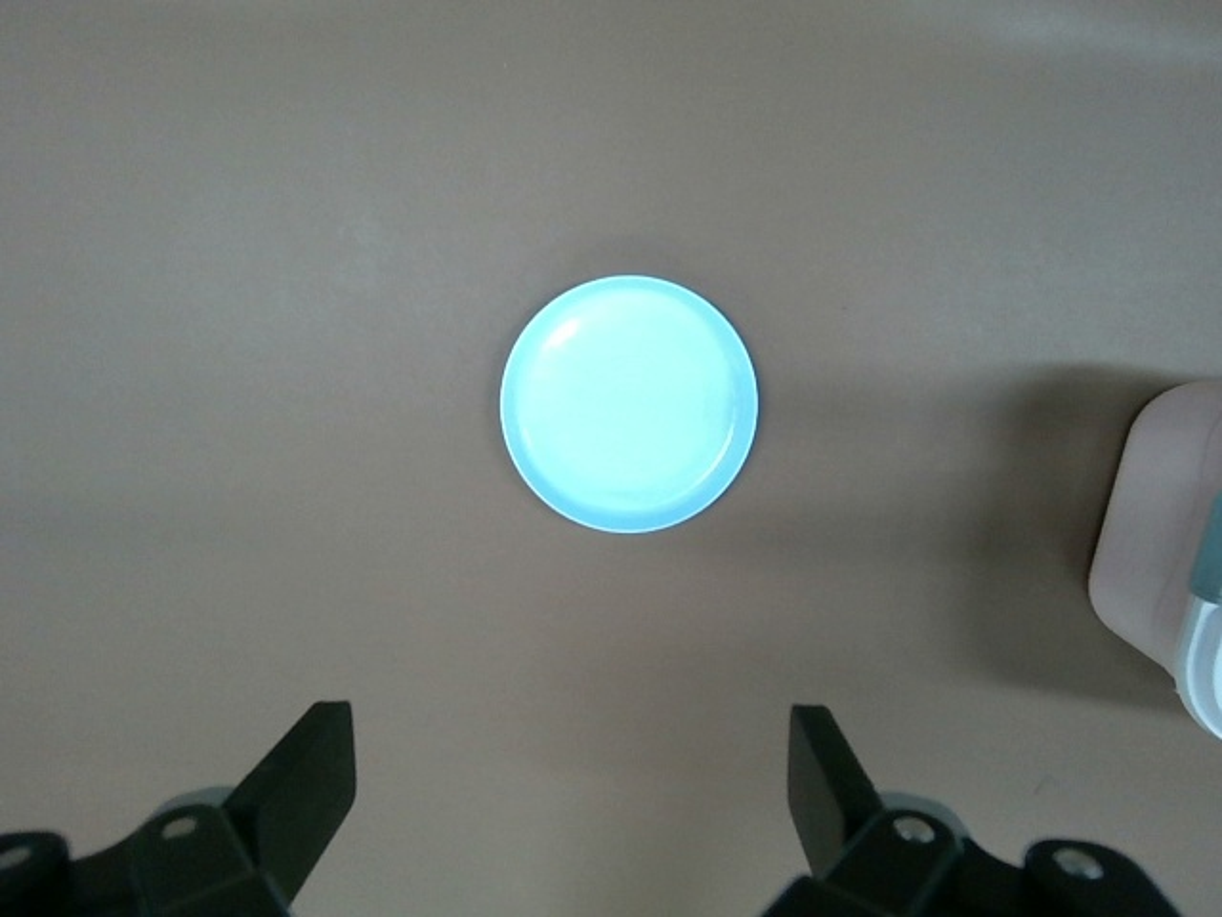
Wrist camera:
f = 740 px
From where the picture was taken, the box is about 47.0 cm away.
The box at x=1165, y=554 and the light blue plate at x=632, y=404 are 36.3 cm apart.
The physical width of the light blue plate comes out to 18.8 cm.
The light blue plate sits 54.4 cm from the camera.
